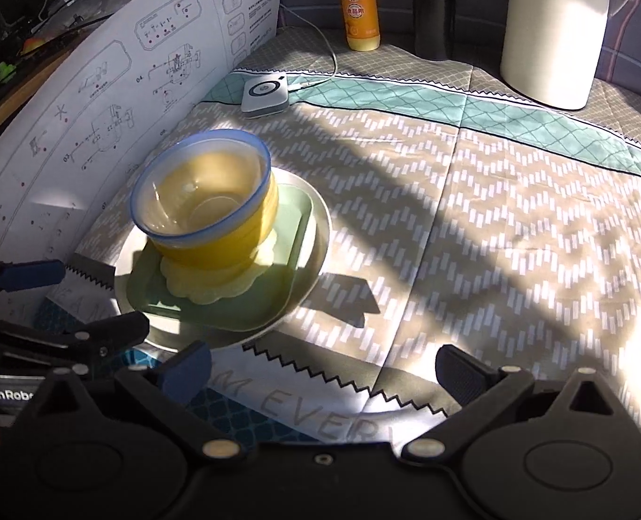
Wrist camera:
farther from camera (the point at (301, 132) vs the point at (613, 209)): The point at (301, 132)
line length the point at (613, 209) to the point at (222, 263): 36.7 centimeters
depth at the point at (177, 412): 6.5 centimeters
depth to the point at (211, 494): 4.4 centimeters
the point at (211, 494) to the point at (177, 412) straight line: 2.6 centimeters
